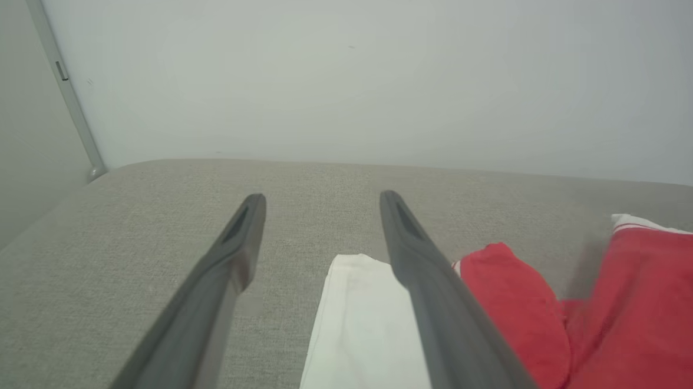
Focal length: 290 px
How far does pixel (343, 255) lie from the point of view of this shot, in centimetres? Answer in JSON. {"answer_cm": 28.2}
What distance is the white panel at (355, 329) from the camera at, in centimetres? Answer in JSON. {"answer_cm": 22.2}
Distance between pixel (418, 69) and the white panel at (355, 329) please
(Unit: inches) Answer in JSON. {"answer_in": 19.0}
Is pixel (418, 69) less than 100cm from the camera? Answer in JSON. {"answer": true}
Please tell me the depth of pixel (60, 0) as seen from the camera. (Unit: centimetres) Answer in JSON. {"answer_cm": 44.7}
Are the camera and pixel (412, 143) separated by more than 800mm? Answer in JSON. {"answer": false}
